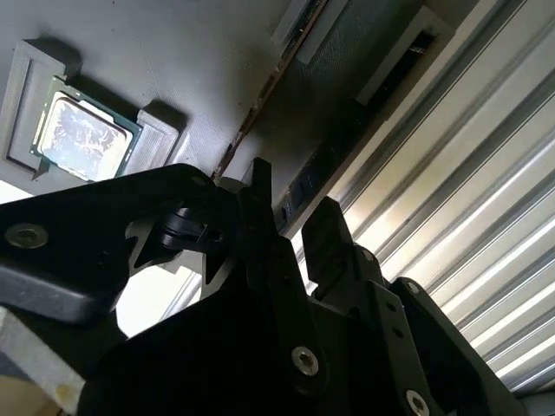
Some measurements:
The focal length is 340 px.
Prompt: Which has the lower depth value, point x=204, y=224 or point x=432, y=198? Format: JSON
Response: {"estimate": "point x=204, y=224"}

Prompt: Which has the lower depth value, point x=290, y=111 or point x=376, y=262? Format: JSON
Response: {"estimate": "point x=376, y=262"}

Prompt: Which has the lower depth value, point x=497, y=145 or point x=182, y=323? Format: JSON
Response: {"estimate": "point x=182, y=323"}

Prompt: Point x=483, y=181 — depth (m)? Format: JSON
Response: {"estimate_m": 0.171}

